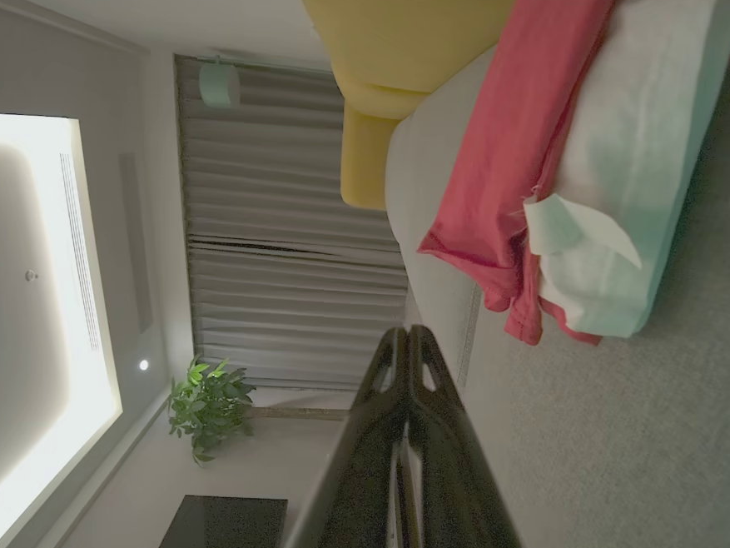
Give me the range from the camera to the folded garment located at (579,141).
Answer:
15cm.
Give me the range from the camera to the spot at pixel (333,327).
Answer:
407cm.
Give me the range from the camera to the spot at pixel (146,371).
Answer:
385cm.
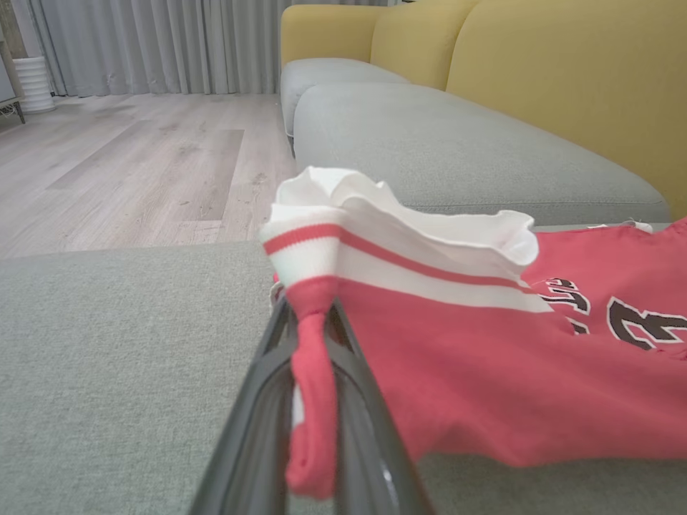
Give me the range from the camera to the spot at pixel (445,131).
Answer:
71cm.
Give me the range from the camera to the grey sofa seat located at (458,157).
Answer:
60cm.
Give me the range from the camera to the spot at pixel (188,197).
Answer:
125cm.
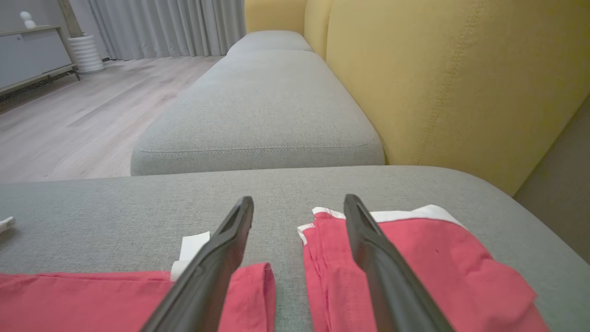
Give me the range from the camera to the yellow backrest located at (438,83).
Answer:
37cm.
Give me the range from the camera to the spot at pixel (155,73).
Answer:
232cm.
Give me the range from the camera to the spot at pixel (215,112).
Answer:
52cm.
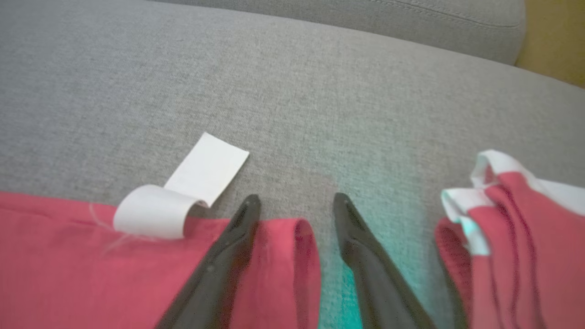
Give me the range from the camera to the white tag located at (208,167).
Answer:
10cm.
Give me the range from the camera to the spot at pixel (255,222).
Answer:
9cm.
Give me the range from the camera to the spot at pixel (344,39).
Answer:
17cm.
